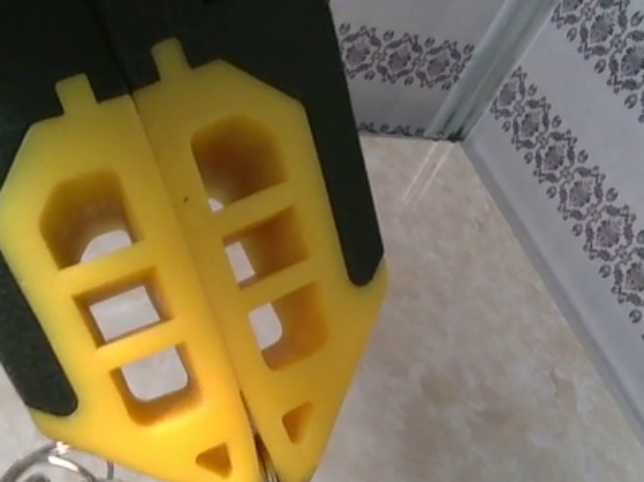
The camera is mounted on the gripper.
**Question:** Which is closer to where the photo was taken from, the spot at pixel (455, 167) or the spot at pixel (615, 469)? Reply in plain English.
**Answer:** The closer one is the spot at pixel (615, 469).

**Question:** Distance, the spot at pixel (86, 325) to the spot at pixel (25, 432)? A rough figure will do. Reply in plain English.
**Answer:** Straight line: 400 mm.

**Question:** distance from camera to the spot at pixel (33, 238)? A rough figure will do. Reply in plain English.
**Answer:** Somewhere near 74 mm.

